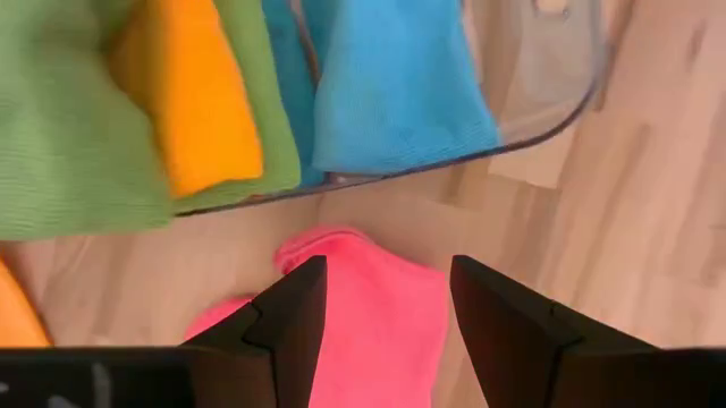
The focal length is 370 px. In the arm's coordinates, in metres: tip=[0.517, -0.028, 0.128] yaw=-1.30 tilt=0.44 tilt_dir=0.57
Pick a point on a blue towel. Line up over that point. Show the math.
Blue towel: at (404, 119)
Going straight down, the gripper lands at: (404, 247)
Gap right in the image ≈ 0.001 m
Gap up in the image ≈ 0.065 m
Image right, in the arm's axes = (cos(yaw), sin(yaw)) = (cos(-1.30), sin(-1.30)) = (0.267, -0.964)
Image up, in the arm's axes = (-sin(yaw), cos(yaw)) = (0.964, 0.267)
Move = gap right × image right + gap up × image up = 0.001 × (0.267, -0.964) + 0.065 × (0.964, 0.267) = (0.063, 0.016) m
Target = tip + move = (0.517, -0.028) + (0.063, 0.016) = (0.580, -0.012) m
Distance to move = √(0.063² + 0.016²) = 0.065 m
Lined up to begin with (within 0.02 m)? 0.065 ≥ 0.02, so no
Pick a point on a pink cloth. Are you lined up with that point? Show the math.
Pink cloth: at (387, 311)
Going straight down, the gripper lands at: (404, 247)
Gap right in the image ≈ -0.008 m
Gap up in the image ≈ -0.033 m
Image right, in the arm's axes = (cos(yaw), sin(yaw)) = (cos(-1.30), sin(-1.30)) = (0.267, -0.964)
Image up, in the arm's axes = (-sin(yaw), cos(yaw)) = (0.964, 0.267)
Move = gap right × image right + gap up × image up = -0.008 × (0.267, -0.964) + (-0.033) × (0.964, 0.267) = (-0.034, -0.001) m
Target = tip + move = (0.517, -0.028) + (-0.034, -0.001) = (0.483, -0.029) m
Distance to move = √((-0.034)² + (-0.001)²) = 0.034 m
Lined up (within 0.02 m)? 0.034 ≥ 0.02, so no
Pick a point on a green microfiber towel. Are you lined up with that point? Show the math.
Green microfiber towel: at (82, 175)
Going straight down, the gripper lands at: (404, 247)
Gap right in the image ≈ -0.106 m
Gap up in the image ≈ 0.029 m
Image right, in the arm's axes = (cos(yaw), sin(yaw)) = (cos(-1.30), sin(-1.30)) = (0.267, -0.964)
Image up, in the arm's axes = (-sin(yaw), cos(yaw)) = (0.964, 0.267)
Move = gap right × image right + gap up × image up = -0.106 × (0.267, -0.964) + 0.029 × (0.964, 0.267) = (0.000, 0.110) m
Target = tip + move = (0.517, -0.028) + (0.000, 0.110) = (0.517, 0.082) m
Distance to move = √(0.000² + 0.110²) = 0.110 m
Lined up (within 0.02 m)? 0.110 ≥ 0.02, so no
